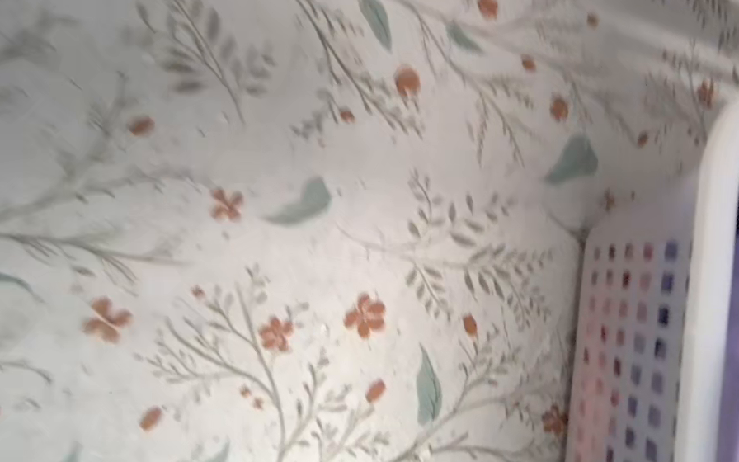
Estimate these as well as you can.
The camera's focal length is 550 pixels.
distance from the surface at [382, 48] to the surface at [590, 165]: 114mm.
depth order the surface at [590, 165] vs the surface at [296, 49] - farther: The surface at [590, 165].
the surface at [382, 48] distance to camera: 231mm.
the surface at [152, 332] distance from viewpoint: 206mm.
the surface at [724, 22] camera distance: 288mm.
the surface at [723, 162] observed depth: 151mm.
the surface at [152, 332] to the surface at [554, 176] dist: 180mm.
